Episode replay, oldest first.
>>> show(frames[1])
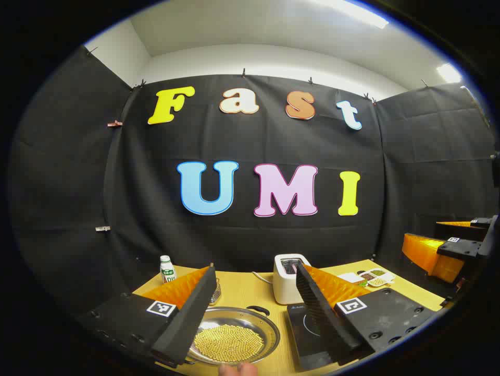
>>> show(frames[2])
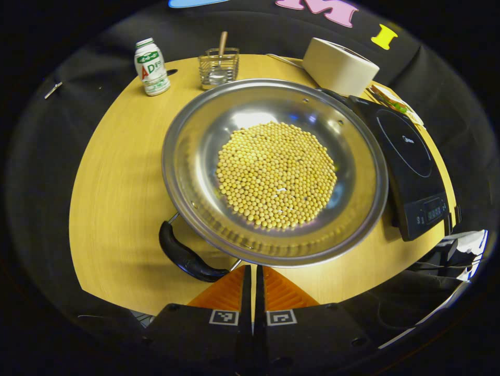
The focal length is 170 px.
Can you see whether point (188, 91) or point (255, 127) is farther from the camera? Point (188, 91).
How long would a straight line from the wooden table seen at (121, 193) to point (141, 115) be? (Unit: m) ~0.196 m.
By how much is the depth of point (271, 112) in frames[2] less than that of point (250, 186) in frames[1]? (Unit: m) 0.682 m.
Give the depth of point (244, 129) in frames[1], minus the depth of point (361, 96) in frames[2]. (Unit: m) 0.574 m.
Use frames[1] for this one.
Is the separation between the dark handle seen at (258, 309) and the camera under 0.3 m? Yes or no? No.
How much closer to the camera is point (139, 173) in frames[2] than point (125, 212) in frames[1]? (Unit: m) 0.595 m.
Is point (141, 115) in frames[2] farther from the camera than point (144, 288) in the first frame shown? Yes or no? No.
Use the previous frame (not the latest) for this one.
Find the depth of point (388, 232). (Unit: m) ~0.838 m.
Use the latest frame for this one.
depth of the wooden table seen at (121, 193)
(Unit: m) ~0.200 m.
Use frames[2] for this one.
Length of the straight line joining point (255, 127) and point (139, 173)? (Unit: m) ~0.191 m.
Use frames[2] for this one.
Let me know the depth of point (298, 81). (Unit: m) ~0.364 m.
